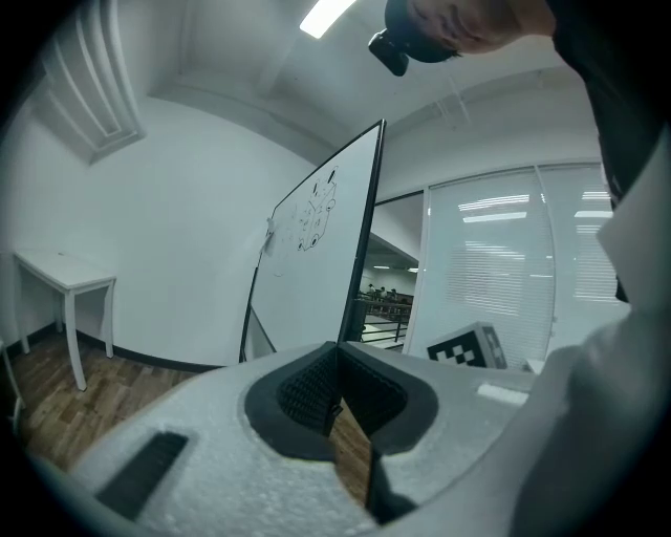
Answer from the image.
Input: What distance separates the whiteboard at (315, 261) from the camera, in cm? Reply in plain English.
Output: The distance from the camera to the whiteboard at (315, 261) is 51 centimetres.
Input: Is the spot at pixel (347, 261) less than 20 centimetres away from where the picture was taken? Answer yes or no.
Output: no
Input: Distance of the spot at pixel (390, 134) relative to the whiteboard at (315, 261), in cm? Reply in plain English.
Output: The distance from the whiteboard at (315, 261) to the spot at pixel (390, 134) is 282 centimetres.
Input: Guess how far the spot at pixel (390, 134) is from the lens. In cm, please. Reply in plain English.
Output: The spot at pixel (390, 134) lies at roughly 208 centimetres from the camera.
Input: The spot at pixel (437, 300) vs the spot at pixel (444, 158): is the first one farther from the camera? Answer yes or no.
Output: no
